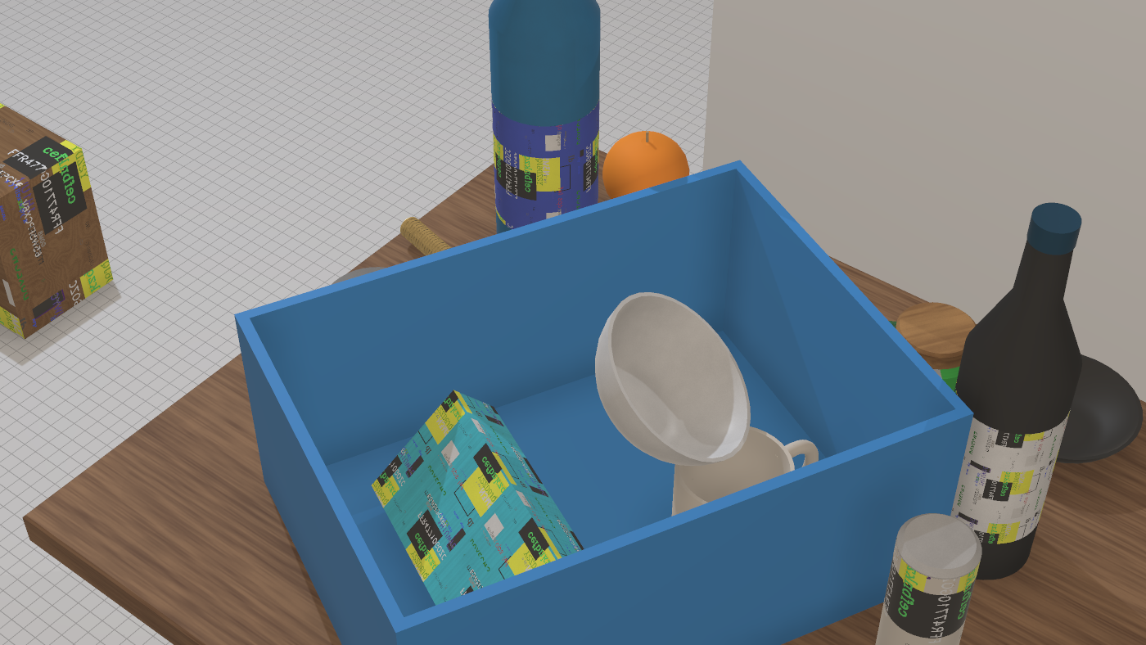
**Question:** How far are the bottle at <1019, 396> and the bowl at <671, 382> from each other?
(1) 0.25 m (2) 0.73 m (3) 0.15 m (4) 0.43 m
**Answer:** (1)

**Question:** Camera-to-point at <439, 83> range?
(1) 1.84 m (2) 9.80 m (3) 5.61 m (4) 3.21 m
**Answer:** (4)

**Question:** Estimate depth: the bowl at <671, 382>.
(1) 1.22 m (2) 0.15 m (3) 0.30 m (4) 0.61 m
**Answer:** (1)

**Question:** I'd like the distance from the camera to the bottle at <1019, 396>.
(1) 1.10 m (2) 2.23 m
**Answer:** (1)

**Question:** The box at <470, 502> is how far from the camera?
(1) 1.17 m (2) 0.60 m
**Answer:** (1)

**Question:** How much more remote from the camera is the point at <20, 117> than the point at <696, 568>?
(1) 0.77 m (2) 1.59 m (3) 3.30 m
**Answer:** (2)

**Question:** From this vantage point, how far off is the point at <339, 621>?
(1) 1.16 m (2) 8.95 m (3) 2.29 m (4) 4.52 m
**Answer:** (1)

